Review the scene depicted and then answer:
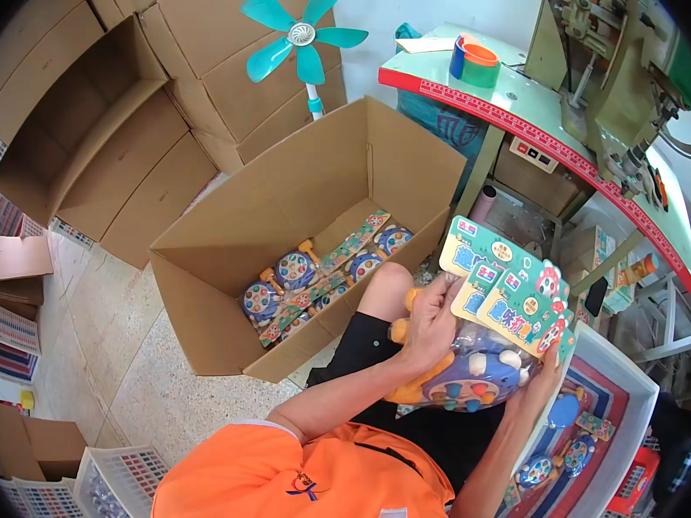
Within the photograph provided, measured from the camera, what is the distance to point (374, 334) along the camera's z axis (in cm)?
49.4

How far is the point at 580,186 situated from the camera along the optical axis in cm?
76.3

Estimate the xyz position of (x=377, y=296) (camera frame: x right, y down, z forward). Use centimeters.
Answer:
(6.0, 7.2, 50.5)

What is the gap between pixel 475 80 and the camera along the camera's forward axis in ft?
1.352

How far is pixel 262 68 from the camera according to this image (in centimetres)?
64.9

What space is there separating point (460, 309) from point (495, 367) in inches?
4.90

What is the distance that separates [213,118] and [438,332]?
1.023 metres

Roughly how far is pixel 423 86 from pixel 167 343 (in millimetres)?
1387

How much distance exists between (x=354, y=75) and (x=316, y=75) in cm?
57.8

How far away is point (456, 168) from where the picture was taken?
59.2cm

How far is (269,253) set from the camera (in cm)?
99.8

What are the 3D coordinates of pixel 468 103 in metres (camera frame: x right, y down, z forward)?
(0.241, -0.305, 0.415)

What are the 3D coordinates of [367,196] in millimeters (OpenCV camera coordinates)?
(98, -277, 1160)

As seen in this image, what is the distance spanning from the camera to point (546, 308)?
0.276 metres

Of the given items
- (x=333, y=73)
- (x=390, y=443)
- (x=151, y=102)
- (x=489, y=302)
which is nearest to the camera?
(x=489, y=302)

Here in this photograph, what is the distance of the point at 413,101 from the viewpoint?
29.93 inches

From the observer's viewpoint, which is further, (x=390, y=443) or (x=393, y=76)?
(x=393, y=76)

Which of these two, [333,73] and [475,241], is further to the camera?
[333,73]

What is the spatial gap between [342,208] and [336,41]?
67.4 centimetres

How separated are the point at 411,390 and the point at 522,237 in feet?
3.316

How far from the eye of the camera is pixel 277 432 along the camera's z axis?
10.39 inches

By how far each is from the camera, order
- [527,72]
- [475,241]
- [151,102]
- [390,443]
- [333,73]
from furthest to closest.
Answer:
[333,73] > [151,102] > [527,72] > [390,443] > [475,241]

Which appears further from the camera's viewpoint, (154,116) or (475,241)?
(154,116)
